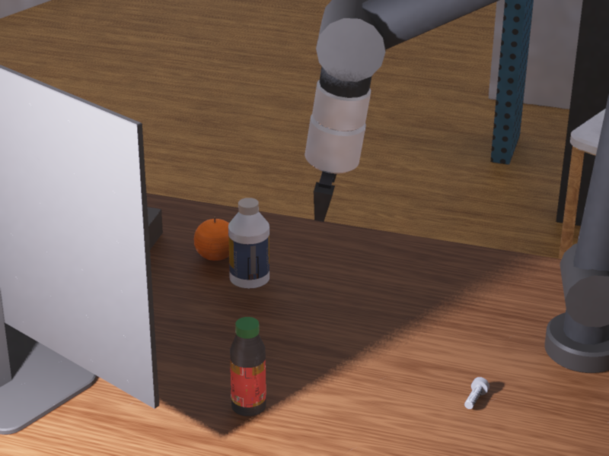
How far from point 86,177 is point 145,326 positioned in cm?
18.6

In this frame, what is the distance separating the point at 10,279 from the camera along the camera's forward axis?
5.523 feet

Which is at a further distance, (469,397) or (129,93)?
(129,93)

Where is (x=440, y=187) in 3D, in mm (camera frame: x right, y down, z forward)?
(389, -117, 3787)

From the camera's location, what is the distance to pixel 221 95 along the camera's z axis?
14.141 ft

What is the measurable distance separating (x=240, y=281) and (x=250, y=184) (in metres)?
1.810

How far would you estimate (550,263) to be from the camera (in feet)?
6.783

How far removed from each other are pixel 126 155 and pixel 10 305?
38.8 centimetres

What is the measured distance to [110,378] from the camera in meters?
1.622

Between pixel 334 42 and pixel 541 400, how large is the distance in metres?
0.562

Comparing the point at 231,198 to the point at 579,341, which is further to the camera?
the point at 231,198

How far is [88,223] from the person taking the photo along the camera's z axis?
59.84 inches

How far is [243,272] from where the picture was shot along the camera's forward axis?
198.7cm

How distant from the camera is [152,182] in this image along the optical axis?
379.8 centimetres

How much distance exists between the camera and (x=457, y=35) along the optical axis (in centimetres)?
476.4

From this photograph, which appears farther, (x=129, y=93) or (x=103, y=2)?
(x=103, y=2)

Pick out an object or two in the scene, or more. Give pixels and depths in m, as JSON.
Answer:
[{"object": "bolt", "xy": [477, 391], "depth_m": 1.761}]

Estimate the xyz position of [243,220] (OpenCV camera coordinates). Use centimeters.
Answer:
(-8.9, -1.2, 195.6)
